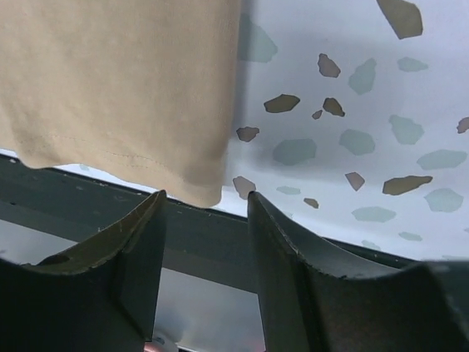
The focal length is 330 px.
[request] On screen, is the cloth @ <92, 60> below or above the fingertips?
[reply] The cloth @ <92, 60> appears above the fingertips in the photo.
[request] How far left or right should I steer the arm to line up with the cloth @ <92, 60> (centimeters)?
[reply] Something like 4.7 centimeters to the left.
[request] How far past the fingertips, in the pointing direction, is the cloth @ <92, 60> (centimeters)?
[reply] 3.4 centimeters or so.
